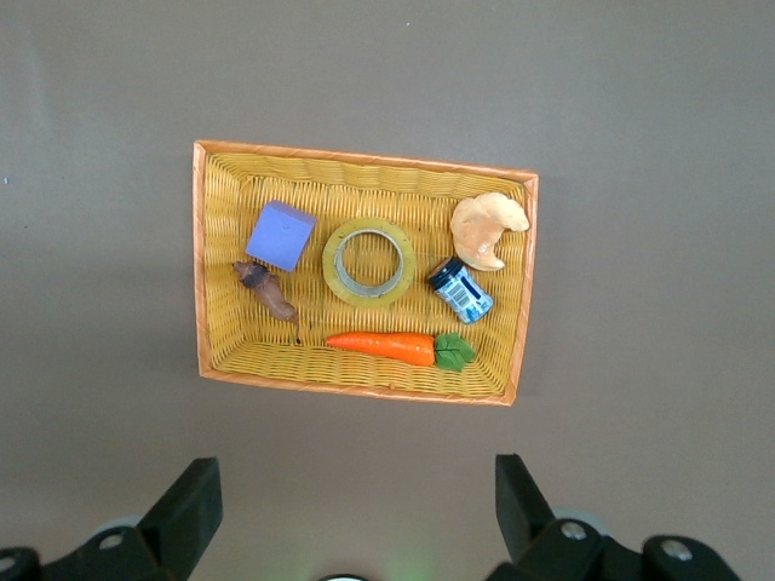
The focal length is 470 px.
If someone slid the purple block at <283, 229> over to the carrot at <409, 347>, would it travel up or down in the frame?
Answer:
down
To place the purple block at <283, 229> at the carrot at <409, 347>, which direction across the image would it travel, left or right?
Answer:
right
If the gripper kept going straight, would its path pass within 0.01 meters of the tape at <359, 295>? Reply YES or NO.
Answer:
NO
